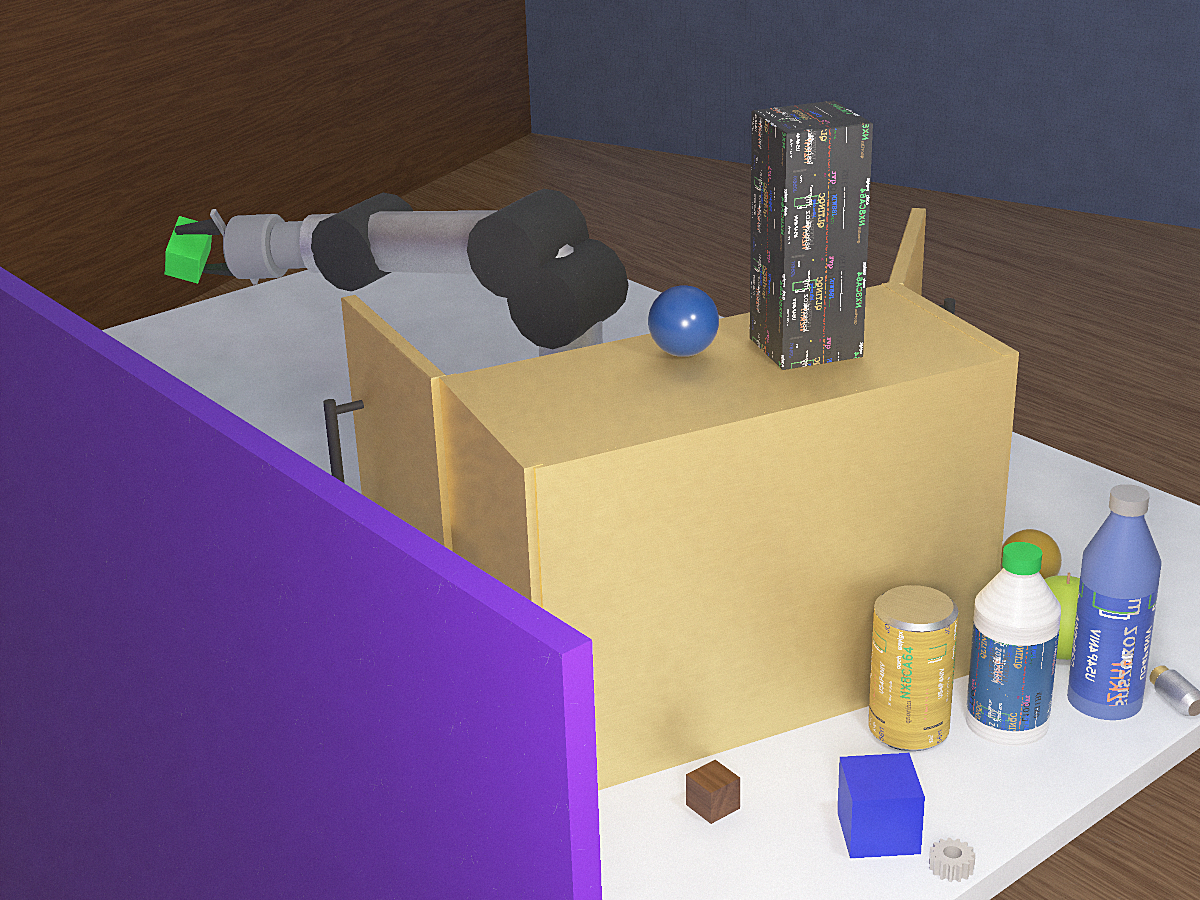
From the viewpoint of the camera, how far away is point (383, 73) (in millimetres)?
4927

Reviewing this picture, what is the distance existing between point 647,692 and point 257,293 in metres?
1.193

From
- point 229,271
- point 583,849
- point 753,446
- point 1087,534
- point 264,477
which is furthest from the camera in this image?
point 229,271

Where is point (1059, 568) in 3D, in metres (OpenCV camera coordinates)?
(0.424, 0.109, 1.591)

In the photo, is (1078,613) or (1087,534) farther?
(1087,534)

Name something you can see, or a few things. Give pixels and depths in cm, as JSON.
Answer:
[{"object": "block", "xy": [880, 805], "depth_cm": 126.2}]

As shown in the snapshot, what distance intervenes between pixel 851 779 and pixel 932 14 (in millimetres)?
3891

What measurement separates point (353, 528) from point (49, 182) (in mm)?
3215

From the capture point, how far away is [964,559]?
143.2 centimetres

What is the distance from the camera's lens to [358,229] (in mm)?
1939

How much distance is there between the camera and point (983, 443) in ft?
4.552

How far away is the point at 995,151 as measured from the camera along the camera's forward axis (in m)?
4.879

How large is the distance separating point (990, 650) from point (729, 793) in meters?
0.240

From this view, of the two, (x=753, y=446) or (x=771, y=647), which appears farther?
(x=771, y=647)

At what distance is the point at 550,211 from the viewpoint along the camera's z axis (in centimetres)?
177.2

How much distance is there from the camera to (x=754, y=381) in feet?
4.382

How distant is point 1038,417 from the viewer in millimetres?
3673

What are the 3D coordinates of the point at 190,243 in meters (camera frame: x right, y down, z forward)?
(-0.487, -0.245, 2.047)
